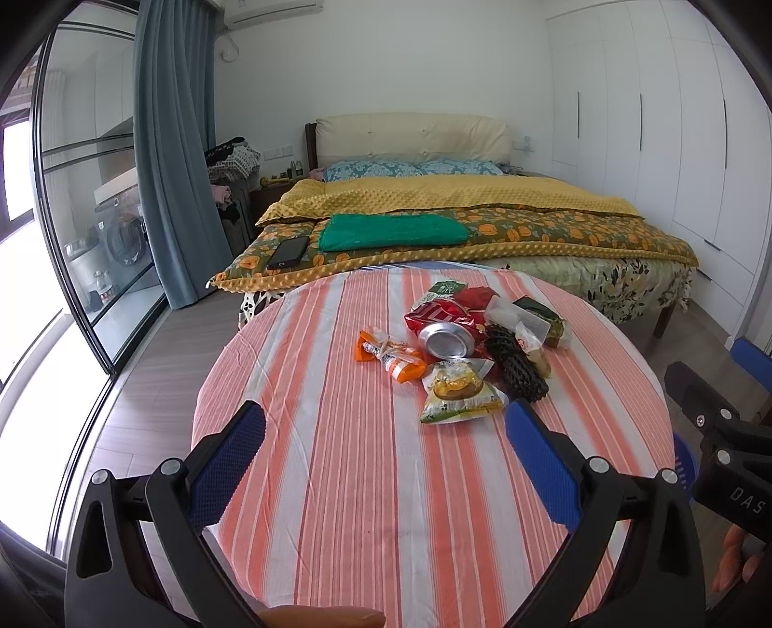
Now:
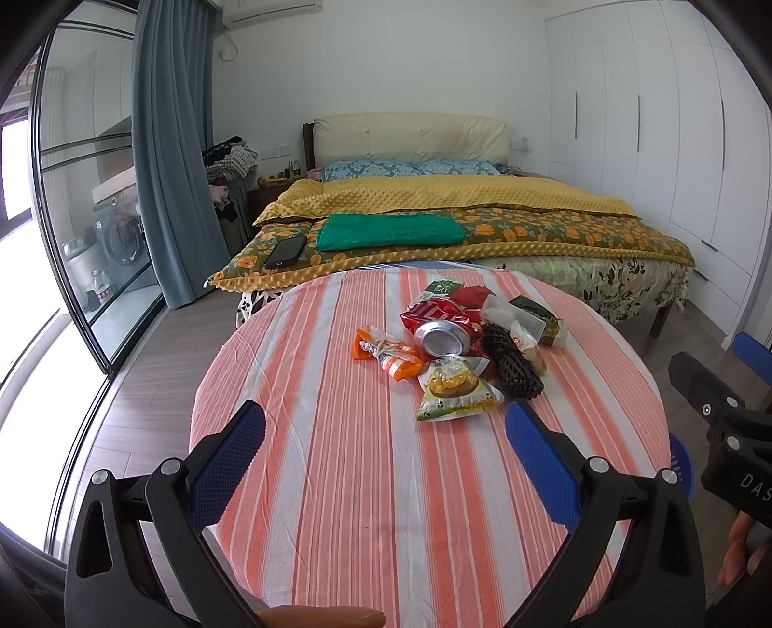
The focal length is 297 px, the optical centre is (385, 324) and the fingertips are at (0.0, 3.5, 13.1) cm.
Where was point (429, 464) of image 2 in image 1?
[433, 467]
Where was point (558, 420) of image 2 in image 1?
[562, 421]
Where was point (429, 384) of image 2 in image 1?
[433, 386]
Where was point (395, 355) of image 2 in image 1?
[399, 357]
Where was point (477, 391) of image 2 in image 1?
[482, 393]
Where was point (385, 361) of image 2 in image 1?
[388, 362]
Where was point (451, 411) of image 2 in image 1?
[455, 414]
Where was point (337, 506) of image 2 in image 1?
[339, 510]
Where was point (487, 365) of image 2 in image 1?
[491, 367]
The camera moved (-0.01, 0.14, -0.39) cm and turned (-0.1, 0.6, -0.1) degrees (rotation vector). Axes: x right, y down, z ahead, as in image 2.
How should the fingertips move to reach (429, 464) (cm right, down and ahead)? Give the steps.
Same point in image 1: (433, 467)
Lens distortion: small
Corrected for the turn = (433, 467) rotated by (0.1, -0.6, 0.1) degrees = (430, 466)
Disparity in y = 466 − 464 = 2 px, too small to triangulate
Depth by eye ≈ 26.3 cm
Right of the camera ≈ 4.4 cm
Down from the camera ≈ 13.6 cm
Offset = (right, down, depth) − fingertips = (4.4, 13.6, 26.3) − (0.0, 3.5, 13.1) = (4.4, 10.1, 13.2) cm
Between the fingers? no
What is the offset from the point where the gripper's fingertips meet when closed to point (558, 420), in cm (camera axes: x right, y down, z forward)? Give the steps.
Same point in image 1: (562, 421)
Lens distortion: too large to triangulate
Depth by eye ≈ 28.9 cm
Right of the camera ≈ 20.2 cm
Down from the camera ≈ 11.2 cm
Offset = (right, down, depth) − fingertips = (20.2, 11.2, 28.9) − (0.0, 3.5, 13.1) = (20.2, 7.7, 15.8) cm
Between the fingers? no
